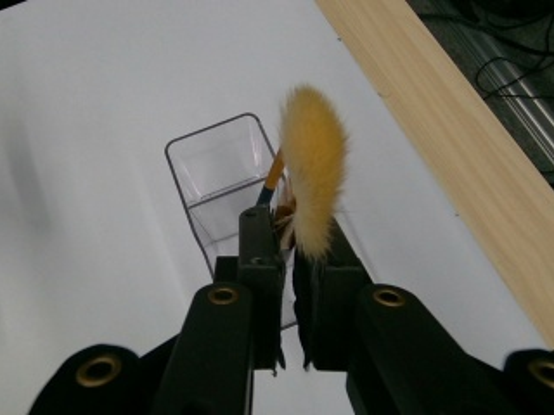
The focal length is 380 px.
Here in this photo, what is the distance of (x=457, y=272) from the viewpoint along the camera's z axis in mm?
313

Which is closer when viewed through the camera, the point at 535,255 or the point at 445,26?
the point at 535,255

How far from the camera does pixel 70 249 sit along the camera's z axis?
0.310 meters

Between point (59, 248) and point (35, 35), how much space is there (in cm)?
23.7

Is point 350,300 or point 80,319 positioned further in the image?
point 80,319

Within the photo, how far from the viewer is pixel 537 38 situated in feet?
4.267

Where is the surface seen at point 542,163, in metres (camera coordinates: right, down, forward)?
(0.763, -0.128, 1.146)

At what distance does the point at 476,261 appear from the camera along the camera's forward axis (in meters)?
0.316

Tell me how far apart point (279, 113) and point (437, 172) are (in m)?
0.157

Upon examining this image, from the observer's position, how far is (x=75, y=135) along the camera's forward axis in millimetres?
343

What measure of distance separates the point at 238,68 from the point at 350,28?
139mm

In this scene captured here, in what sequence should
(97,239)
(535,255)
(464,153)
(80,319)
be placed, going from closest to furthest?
(80,319)
(97,239)
(535,255)
(464,153)

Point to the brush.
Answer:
(312, 178)

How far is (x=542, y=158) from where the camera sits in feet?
3.778

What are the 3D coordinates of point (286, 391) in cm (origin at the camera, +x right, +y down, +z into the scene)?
(0.7, 13.8, 28.1)

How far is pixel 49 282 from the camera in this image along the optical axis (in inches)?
11.87

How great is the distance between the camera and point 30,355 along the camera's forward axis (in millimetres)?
284

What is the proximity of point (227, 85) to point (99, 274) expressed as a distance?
0.209m
